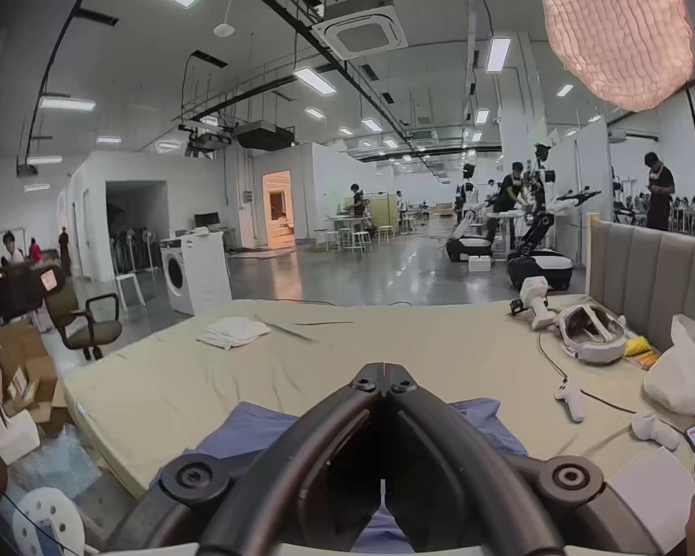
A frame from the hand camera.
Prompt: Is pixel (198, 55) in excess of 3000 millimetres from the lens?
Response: yes

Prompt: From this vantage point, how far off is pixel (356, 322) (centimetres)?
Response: 115.3

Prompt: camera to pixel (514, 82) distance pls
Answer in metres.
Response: 4.385

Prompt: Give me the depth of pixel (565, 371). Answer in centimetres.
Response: 55.9

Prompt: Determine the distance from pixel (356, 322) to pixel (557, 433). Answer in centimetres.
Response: 86.6

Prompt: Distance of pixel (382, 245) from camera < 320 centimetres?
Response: no

